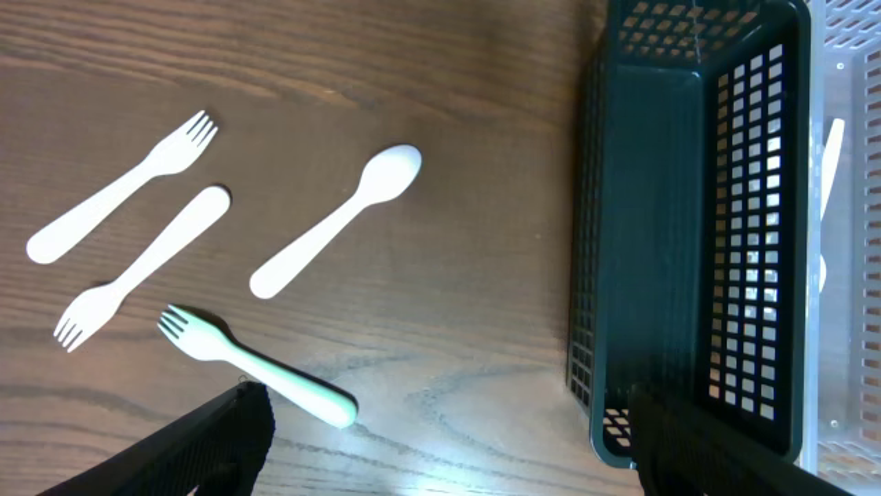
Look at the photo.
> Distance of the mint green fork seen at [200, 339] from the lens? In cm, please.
Estimated at 31.8 centimetres.
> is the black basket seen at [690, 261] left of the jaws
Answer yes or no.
no
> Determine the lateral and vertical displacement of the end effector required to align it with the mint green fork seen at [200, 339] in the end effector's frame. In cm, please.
You'd move 17.4 centimetres to the left and 12.6 centimetres down.
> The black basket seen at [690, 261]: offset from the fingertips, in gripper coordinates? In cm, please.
Using the gripper's own axes, the move from the fingertips to the black basket seen at [690, 261] is 19.4 centimetres to the right, 9.0 centimetres down and 23.9 centimetres forward.
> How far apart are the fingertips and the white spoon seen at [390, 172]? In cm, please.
25.7 centimetres, roughly.
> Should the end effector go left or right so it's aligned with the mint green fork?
From what I can see, left.
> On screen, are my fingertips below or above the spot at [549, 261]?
The fingertips appear below the spot at [549, 261] in the photo.
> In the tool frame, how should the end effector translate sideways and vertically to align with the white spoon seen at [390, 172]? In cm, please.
The sideways and vertical offset from the gripper's axis to the white spoon seen at [390, 172] is 4.0 centimetres to the left and 2.4 centimetres down.
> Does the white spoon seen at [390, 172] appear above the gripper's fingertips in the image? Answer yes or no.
Yes.
